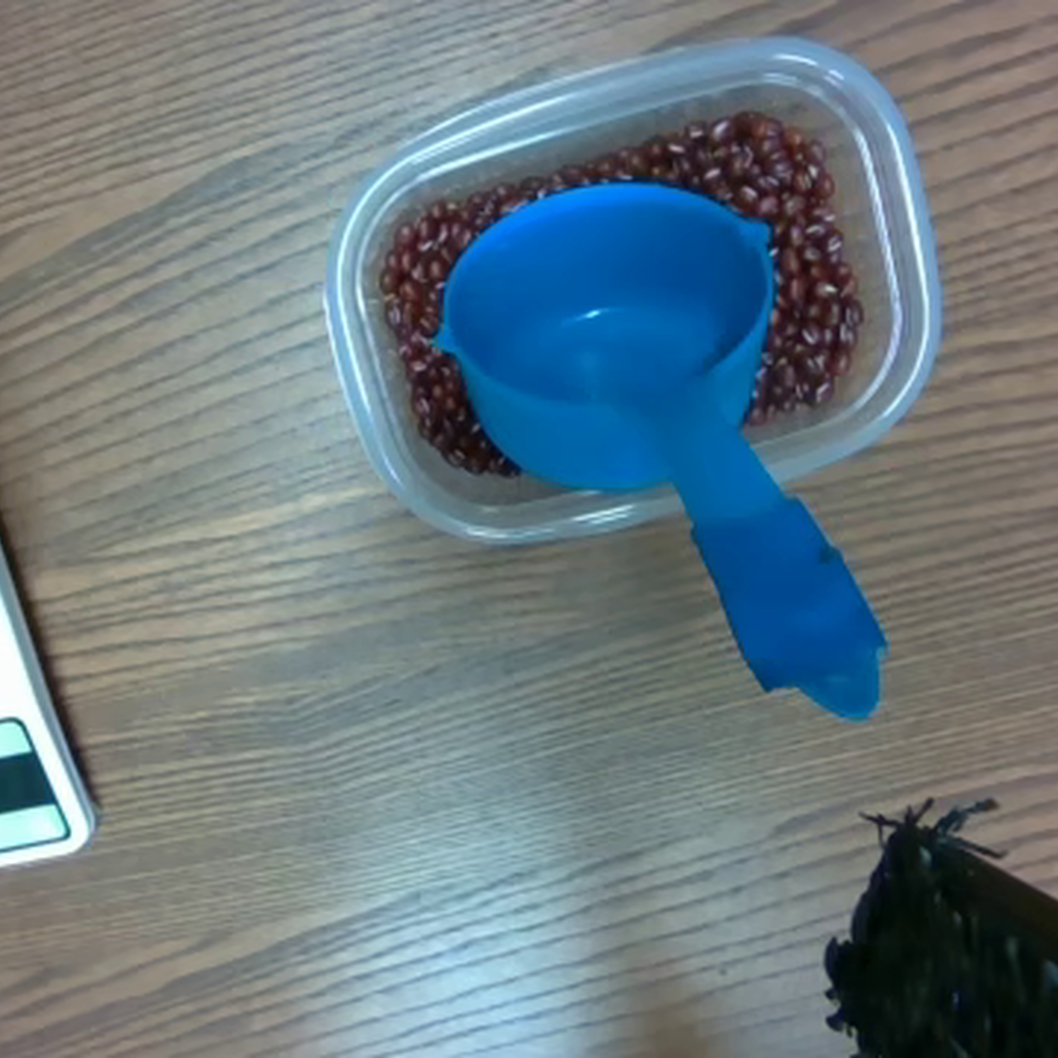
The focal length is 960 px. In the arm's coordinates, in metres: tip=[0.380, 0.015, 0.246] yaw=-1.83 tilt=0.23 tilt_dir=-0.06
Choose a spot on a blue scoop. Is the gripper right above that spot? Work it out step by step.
Blue scoop: pixel (612, 283)
Where the gripper would land: (444, 519)
Offset right in the image ≈ 0.050 m
Offset up in the image ≈ 0.067 m
Image right, in the arm's axes = (cos(yaw), sin(yaw)) = (cos(-1.83), sin(-1.83)) = (-0.256, -0.967)
Image up, in the arm's axes = (-sin(yaw), cos(yaw)) = (0.967, -0.256)
Move = offset right × image right + offset up × image up = 0.050 × (-0.256, -0.967) + 0.067 × (0.967, -0.256) = (0.052, -0.066) m
Target = tip + move = (0.380, 0.015) + (0.052, -0.066) = (0.432, -0.051) m
Length of the move = √(0.052² + (-0.066)²) = 0.084 m
Lined up (within 0.02 m)? 0.084 ≥ 0.02, so no
